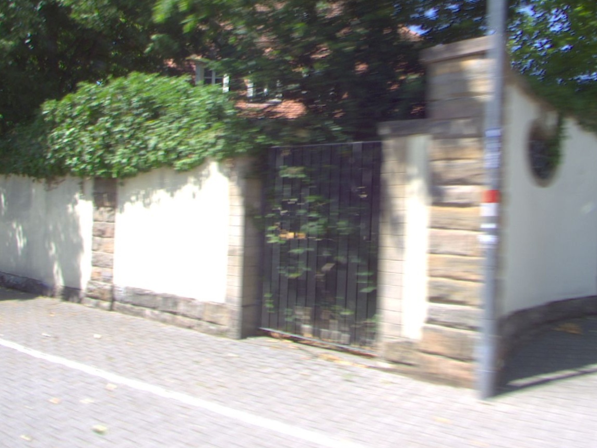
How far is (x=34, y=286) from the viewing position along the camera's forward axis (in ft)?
28.7

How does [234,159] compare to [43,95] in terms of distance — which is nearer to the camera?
[234,159]

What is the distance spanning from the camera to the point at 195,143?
6.28 m

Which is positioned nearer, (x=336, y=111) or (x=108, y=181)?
(x=336, y=111)

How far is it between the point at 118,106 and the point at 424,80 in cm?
401

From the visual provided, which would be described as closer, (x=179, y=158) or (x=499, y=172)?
(x=499, y=172)

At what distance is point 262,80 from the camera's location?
572 cm

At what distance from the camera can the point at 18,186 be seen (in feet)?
30.1

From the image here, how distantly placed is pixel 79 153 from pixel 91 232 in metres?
1.15

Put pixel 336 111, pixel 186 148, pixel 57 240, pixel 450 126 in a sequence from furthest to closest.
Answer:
pixel 57 240, pixel 186 148, pixel 336 111, pixel 450 126

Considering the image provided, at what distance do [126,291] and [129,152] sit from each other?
6.05ft

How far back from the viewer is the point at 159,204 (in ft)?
22.5

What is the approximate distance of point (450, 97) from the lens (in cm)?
440

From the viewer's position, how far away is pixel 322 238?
567 cm

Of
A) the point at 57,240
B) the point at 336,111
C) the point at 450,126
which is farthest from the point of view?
the point at 57,240

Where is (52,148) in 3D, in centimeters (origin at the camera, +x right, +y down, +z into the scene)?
(-376, -112, 788)

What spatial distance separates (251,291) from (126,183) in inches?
102

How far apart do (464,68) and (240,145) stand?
8.47ft

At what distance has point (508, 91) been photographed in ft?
14.5

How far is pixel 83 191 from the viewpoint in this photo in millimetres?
7943

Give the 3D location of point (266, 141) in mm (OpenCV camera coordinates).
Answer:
(-372, -929, 5971)

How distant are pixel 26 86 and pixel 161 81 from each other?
346 centimetres

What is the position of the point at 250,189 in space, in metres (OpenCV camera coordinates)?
(-0.56, -0.39, 6.00)
